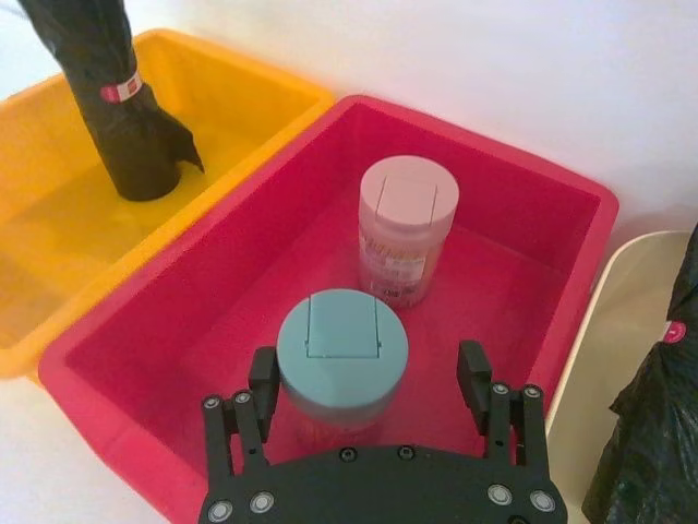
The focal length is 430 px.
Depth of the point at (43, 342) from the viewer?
0.172 m

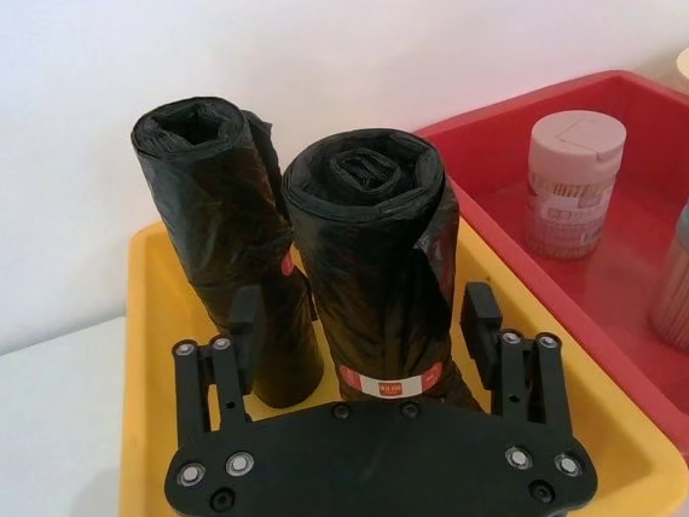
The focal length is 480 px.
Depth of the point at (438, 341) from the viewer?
0.159 m

